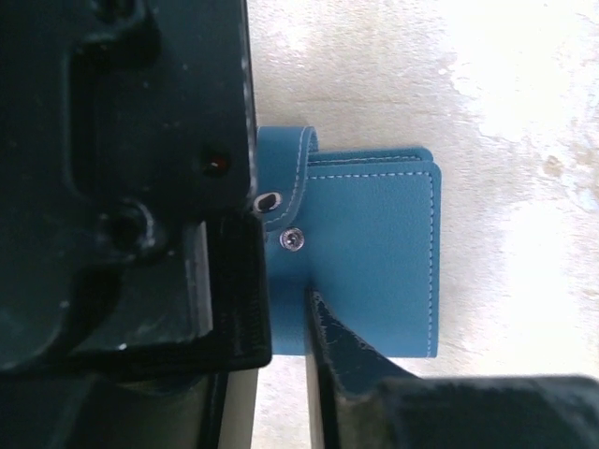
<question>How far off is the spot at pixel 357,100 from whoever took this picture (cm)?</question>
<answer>It's roughly 14.9 cm from the lens.</answer>
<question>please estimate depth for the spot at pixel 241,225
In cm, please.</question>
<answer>6.0 cm, roughly.</answer>
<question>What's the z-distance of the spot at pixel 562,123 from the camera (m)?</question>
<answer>The depth is 0.139 m.</answer>
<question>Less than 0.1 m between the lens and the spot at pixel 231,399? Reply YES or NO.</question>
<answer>YES</answer>
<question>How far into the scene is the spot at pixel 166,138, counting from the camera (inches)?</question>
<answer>Roughly 1.6 in.</answer>
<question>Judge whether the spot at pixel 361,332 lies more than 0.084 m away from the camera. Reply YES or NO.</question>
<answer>YES</answer>
